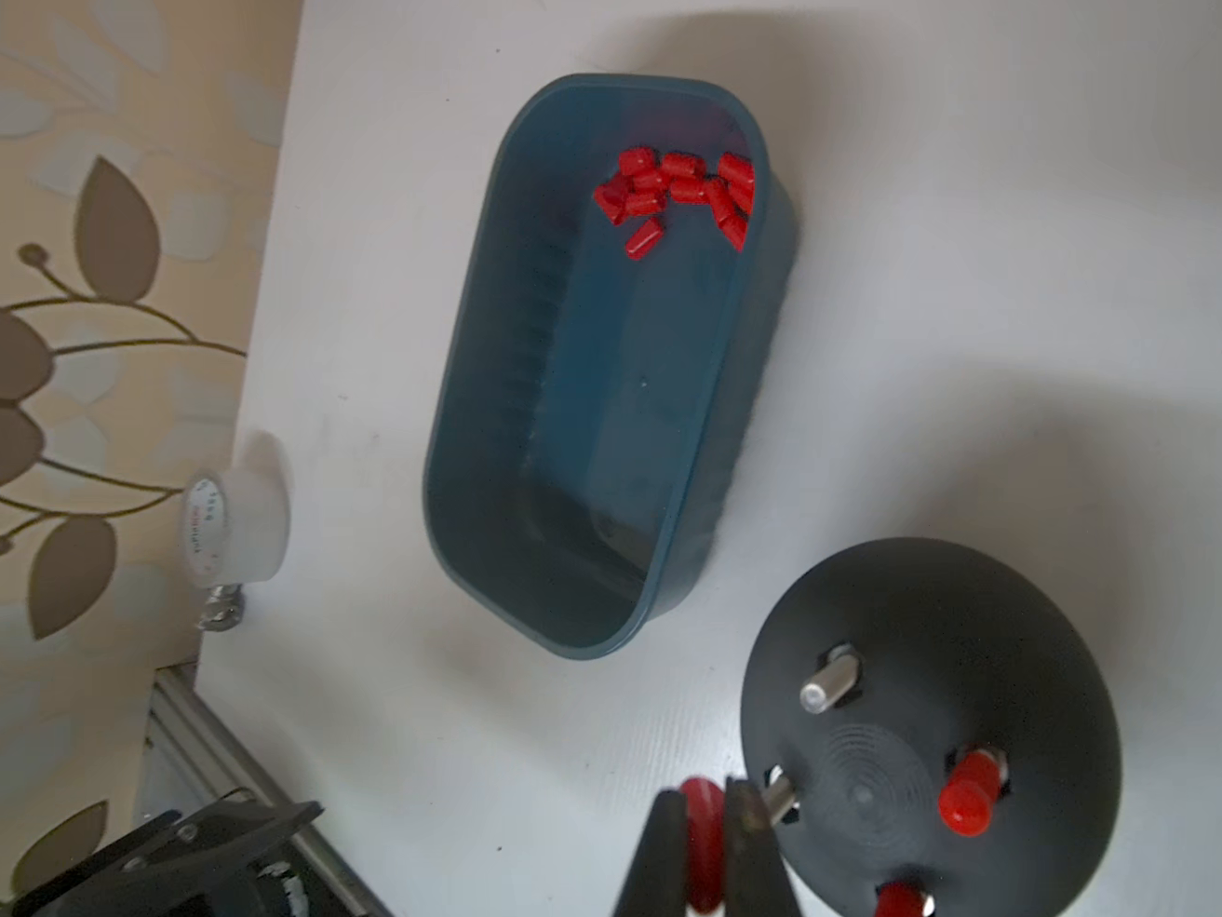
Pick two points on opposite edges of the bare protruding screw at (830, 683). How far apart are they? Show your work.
Real span ≈ 2.0 cm
Edges: (807, 711), (855, 653)
Span in the image = √((855 − 807)² + (711 − 653)²) = 75 px
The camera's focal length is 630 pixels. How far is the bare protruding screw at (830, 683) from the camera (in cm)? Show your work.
Distance from the camera = focal length × real span / span in the image = 630 × 2.0 / 75 = 16.8 cm
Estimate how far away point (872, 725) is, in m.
0.17
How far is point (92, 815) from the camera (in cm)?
66.2
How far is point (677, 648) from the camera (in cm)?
34.0
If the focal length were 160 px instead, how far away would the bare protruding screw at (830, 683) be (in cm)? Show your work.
Distance from the camera = focal length × real span / span in the image = 160 × 2.0 / 75 = 4.3 cm
